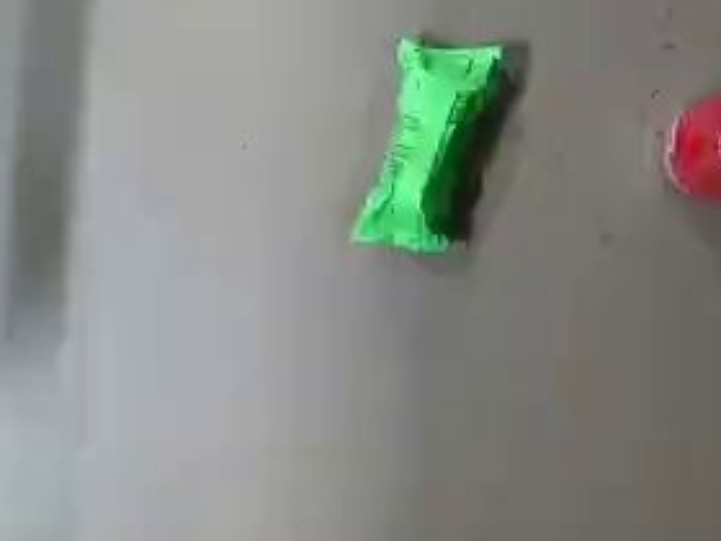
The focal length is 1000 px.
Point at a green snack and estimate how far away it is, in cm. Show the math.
Location: (446, 83)
Edges: (402, 247), (451, 47)
Apparent span = √((451 − 402)² + (247 − 47)²) = 206 px
Real span ≈ 11.6 cm
Distance = focal length × real span / apparent span = 1000 × 11.6 / 206 = 56.3 cm
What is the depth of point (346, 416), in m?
0.624
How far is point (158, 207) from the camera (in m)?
0.613
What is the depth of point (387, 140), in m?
0.597
